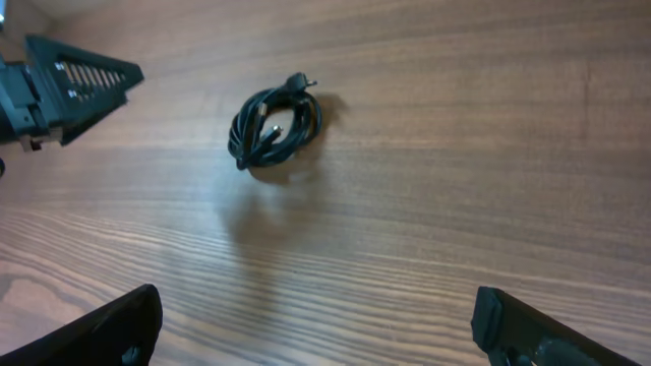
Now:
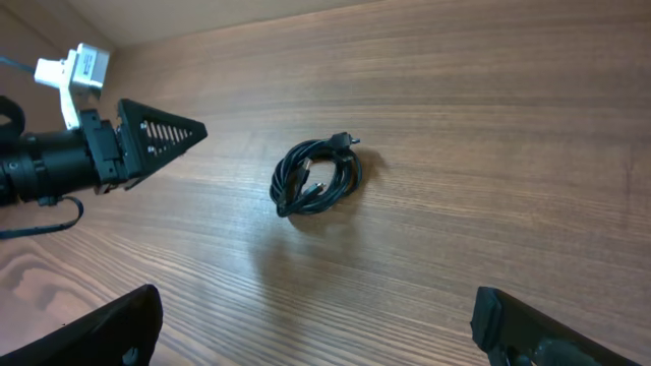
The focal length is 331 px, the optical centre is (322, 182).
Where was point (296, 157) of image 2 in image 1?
[253, 108]
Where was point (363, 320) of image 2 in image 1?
[334, 263]
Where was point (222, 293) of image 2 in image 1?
[188, 256]
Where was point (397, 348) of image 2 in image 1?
[369, 285]
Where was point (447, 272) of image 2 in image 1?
[414, 205]
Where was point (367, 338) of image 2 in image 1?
[339, 279]
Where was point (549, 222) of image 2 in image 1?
[512, 142]
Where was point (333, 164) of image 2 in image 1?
[291, 111]
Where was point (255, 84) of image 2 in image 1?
[206, 41]
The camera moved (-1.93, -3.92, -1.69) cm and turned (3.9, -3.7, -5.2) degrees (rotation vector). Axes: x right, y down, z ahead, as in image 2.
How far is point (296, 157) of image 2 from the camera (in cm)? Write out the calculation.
Match in image 1: (253, 108)
Lens distortion: small
With the camera's turn undone = (253, 108) rotated by (-3.9, 3.7, 5.2) degrees = (282, 127)
Disparity in y = 127 - 157 = -30 px
Pixels from centre = 127 - 182 = -55 px
Depth = (focal length × move down - pixels from centre × move ahead) / disparity = (331 × (-3.92) - (-55) × (-1.69)) / (-30) = (-1297.52 - 92.95) / (-30) = -1390.47 / (-30) = 46.3 cm
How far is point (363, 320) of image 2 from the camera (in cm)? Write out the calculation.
Match in image 1: (334, 263)
Lens distortion: small
With the camera's turn undone = (334, 263) rotated by (-3.9, 3.7, 5.2) degrees = (347, 289)
Disparity in y = 289 - 320 = -31 px
Pixels from centre = 289 - 182 = 107 px
Depth = (focal length × move down - pixels from centre × move ahead) / disparity = (331 × (-3.92) - 107 × (-1.69)) / (-31) = (-1297.52 - (-180.83)) / (-31) = -1116.69 / (-31) = 36.0 cm
